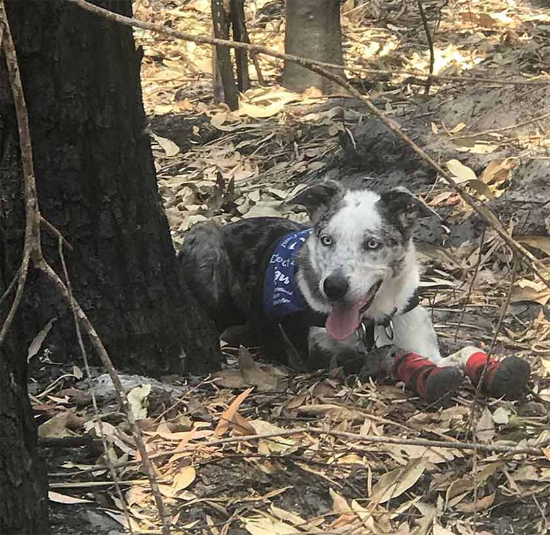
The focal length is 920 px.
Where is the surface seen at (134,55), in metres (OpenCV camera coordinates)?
(-0.56, -0.84, 3.67)

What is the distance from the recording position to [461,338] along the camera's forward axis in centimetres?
504

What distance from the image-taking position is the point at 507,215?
5973mm

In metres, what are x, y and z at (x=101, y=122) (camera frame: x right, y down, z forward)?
(-0.67, -0.56, 3.53)

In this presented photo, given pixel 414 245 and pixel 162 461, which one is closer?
pixel 162 461

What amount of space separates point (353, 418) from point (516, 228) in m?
2.50

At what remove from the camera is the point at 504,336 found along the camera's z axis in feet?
16.2

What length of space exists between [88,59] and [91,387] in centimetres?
151

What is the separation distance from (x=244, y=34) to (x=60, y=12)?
5.33m

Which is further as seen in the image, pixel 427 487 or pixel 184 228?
pixel 184 228

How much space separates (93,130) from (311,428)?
4.59 feet

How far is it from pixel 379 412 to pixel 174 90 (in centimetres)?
660

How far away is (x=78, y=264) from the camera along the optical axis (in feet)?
12.2

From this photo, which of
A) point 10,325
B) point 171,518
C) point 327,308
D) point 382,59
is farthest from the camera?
point 382,59

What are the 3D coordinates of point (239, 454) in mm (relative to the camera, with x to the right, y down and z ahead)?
(-132, 689, 3402)

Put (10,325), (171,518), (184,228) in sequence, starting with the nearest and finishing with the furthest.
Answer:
(10,325), (171,518), (184,228)

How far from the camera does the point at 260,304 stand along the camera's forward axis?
515cm

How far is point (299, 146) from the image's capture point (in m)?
7.85

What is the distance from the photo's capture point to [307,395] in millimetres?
4160

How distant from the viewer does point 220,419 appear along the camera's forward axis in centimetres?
363

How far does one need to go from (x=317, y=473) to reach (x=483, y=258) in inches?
109

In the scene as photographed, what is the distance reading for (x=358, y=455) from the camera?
354 centimetres

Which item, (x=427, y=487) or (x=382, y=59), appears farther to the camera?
(x=382, y=59)
